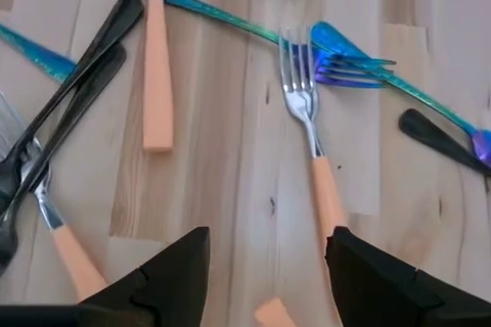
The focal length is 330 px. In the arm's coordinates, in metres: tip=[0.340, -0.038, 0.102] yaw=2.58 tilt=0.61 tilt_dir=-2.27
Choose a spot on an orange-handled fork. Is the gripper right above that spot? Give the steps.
Orange-handled fork: at (324, 184)
Where the gripper would land: (238, 254)
Gap right in the image ~ 0.056 m
Gap up in the image ~ 0.045 m
Image right, in the arm's axes = (cos(yaw), sin(yaw)) = (cos(2.58), sin(2.58)) = (-0.846, 0.533)
Image up, in the arm's axes = (-sin(yaw), cos(yaw)) = (-0.533, -0.846)
Move = gap right * image right + gap up * image up = 0.056 * (-0.846, 0.533) + 0.045 * (-0.533, -0.846) = (-0.071, -0.008) m
New position = tip + move = (0.340, -0.038) + (-0.071, -0.008) = (0.269, -0.046) m
Distance to move = sqrt((-0.071)**2 + (-0.008)**2) = 0.071 m
Lined up (within 0.02 m)? 0.071 >= 0.02, so no
